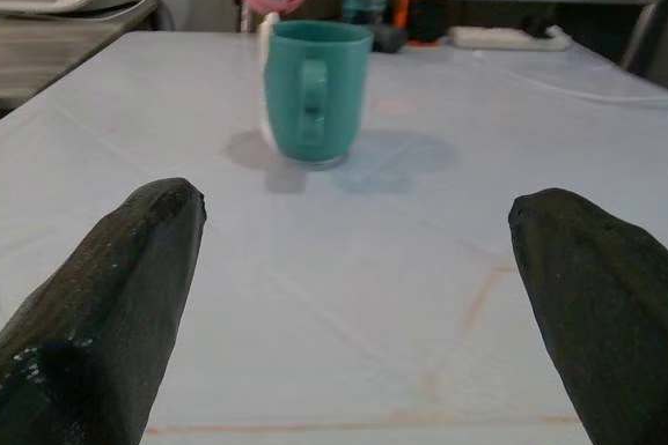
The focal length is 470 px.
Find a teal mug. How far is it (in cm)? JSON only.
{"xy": [317, 59], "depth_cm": 30.7}
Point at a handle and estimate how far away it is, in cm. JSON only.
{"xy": [314, 88], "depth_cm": 30.8}
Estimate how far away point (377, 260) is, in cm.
26.2
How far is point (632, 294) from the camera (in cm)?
6.4
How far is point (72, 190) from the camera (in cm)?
31.5
